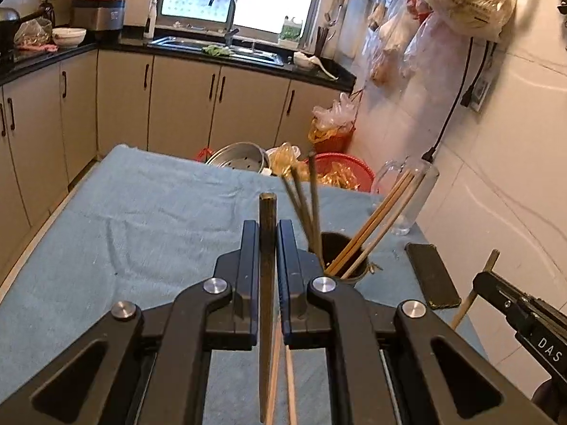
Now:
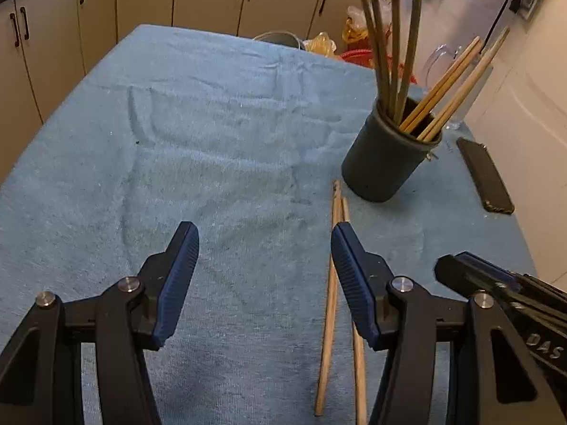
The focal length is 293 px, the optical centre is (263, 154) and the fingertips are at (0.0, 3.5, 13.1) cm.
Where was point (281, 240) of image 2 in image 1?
[232, 355]
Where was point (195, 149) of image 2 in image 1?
[163, 282]
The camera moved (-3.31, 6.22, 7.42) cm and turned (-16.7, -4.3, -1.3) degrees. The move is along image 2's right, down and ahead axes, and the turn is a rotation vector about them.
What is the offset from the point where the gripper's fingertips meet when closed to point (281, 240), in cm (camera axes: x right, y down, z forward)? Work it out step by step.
Same point in image 1: (232, 355)
Lens distortion: too large to triangulate
Estimated depth ≈ 25.3 cm
Right of the camera ≈ 1.6 cm
Down from the camera ≈ 7.7 cm
From the fingertips = (right, down, depth) - fingertips = (1.6, 7.7, 25.3) - (0.0, 3.5, 13.1) = (1.6, 4.2, 12.2) cm
If I closed now, would that point be between the fingertips? no
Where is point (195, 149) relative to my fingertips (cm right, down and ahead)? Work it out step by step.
Same point in image 1: (163, 282)
Lens distortion: too large to triangulate
Estimated depth ≈ 30.8 cm
Right of the camera ≈ -7.3 cm
Down from the camera ≈ -0.5 cm
From the fingertips = (right, down, depth) - fingertips = (-7.3, -0.5, 30.8) - (0.0, 3.5, 13.1) = (-7.3, -4.0, 17.7) cm
If I closed now, would that point be between the fingertips? no
